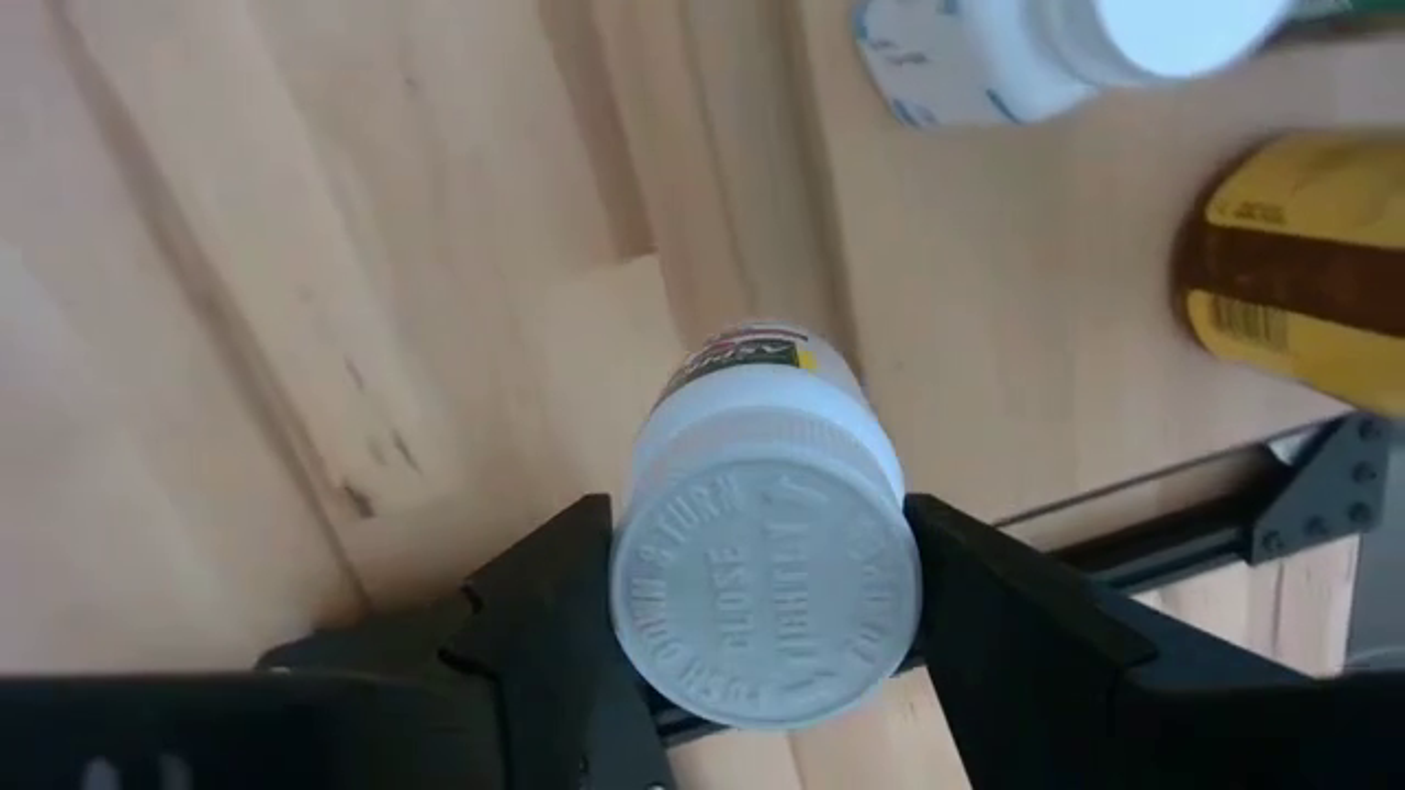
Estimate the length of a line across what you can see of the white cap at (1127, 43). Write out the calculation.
Physical size ≈ 3.2 cm
Endpoints: (1052, 43), (1259, 43)
Apparent size = 1259 − 1052 = 207 px
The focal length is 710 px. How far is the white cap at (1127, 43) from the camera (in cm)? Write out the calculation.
Depth = focal length × physical size / apparent size = 710 × 3.2 / 207 = 11.0 cm
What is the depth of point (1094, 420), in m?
0.238
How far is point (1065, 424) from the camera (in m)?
0.237
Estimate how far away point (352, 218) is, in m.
0.222
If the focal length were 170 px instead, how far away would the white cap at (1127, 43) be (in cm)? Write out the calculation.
Depth = focal length × physical size / apparent size = 170 × 3.2 / 207 = 2.6 cm
